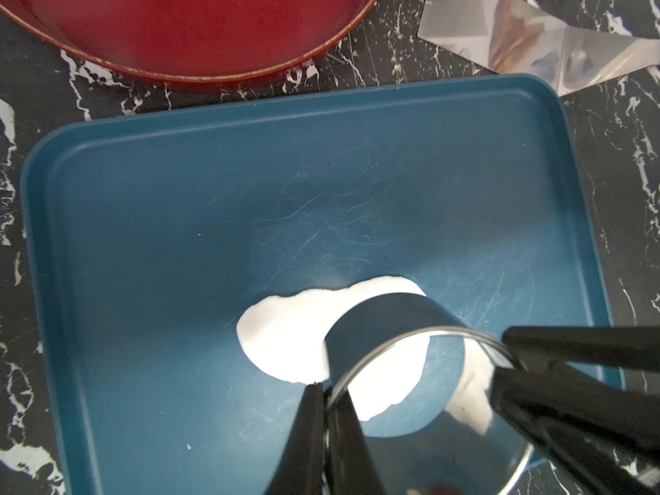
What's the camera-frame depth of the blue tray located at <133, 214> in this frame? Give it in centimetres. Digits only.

17

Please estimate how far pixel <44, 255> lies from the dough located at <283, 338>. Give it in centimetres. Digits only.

15

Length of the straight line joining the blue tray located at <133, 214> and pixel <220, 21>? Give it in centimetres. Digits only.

14

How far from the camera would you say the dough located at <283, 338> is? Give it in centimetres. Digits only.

18

